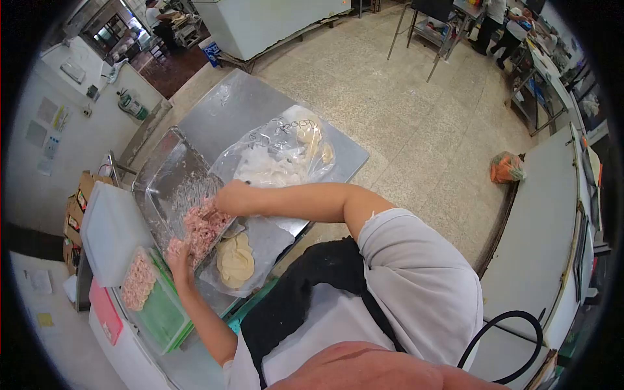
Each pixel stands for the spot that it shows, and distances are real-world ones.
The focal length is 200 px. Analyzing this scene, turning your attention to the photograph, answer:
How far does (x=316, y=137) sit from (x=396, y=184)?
3.564 ft

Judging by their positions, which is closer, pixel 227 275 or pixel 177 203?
pixel 227 275

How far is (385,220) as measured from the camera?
256 mm

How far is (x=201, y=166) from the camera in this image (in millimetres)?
620

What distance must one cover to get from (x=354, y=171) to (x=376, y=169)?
0.933 m

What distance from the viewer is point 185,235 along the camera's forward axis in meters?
0.569

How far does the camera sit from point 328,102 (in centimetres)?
159.8

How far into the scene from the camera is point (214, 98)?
2.301 feet

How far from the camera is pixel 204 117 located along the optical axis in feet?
2.240

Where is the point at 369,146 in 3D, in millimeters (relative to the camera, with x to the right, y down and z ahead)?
(451, -392, 1463)

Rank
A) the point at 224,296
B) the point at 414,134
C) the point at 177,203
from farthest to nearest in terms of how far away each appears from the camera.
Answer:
the point at 414,134 → the point at 177,203 → the point at 224,296

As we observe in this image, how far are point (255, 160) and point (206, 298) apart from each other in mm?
467

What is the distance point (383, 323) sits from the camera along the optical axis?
0.154 meters

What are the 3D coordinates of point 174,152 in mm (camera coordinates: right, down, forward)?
(-541, -177, 645)

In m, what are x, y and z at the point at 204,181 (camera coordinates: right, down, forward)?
(-0.356, -0.052, 0.601)

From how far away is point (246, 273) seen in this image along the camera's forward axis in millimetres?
513

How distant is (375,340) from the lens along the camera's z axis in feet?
0.465

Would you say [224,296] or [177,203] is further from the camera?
[177,203]

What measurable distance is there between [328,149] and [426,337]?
518 mm

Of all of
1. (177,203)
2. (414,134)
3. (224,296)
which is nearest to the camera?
(224,296)

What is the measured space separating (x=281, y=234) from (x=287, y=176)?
0.162m

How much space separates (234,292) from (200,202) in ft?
1.011

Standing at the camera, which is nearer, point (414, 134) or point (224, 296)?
point (224, 296)
